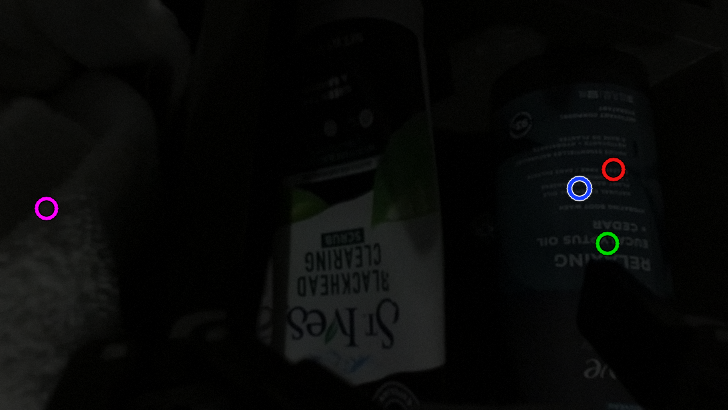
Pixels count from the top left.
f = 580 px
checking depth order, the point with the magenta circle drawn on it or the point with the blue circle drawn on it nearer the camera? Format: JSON {"value": "point with the magenta circle drawn on it"}
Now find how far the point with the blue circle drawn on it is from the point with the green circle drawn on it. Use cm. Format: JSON {"value_cm": 2.3}
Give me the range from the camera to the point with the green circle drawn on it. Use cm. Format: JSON {"value_cm": 21.4}
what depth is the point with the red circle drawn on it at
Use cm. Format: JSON {"value_cm": 22.3}
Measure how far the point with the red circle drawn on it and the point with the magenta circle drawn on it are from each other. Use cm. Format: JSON {"value_cm": 19.1}
